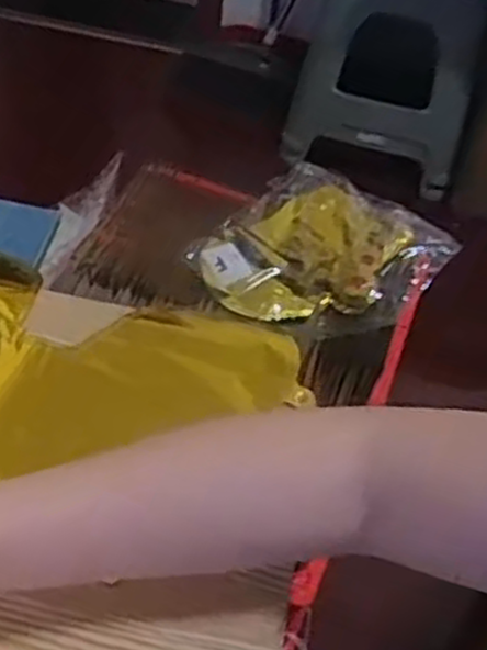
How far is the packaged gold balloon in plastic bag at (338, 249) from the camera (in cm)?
94.1
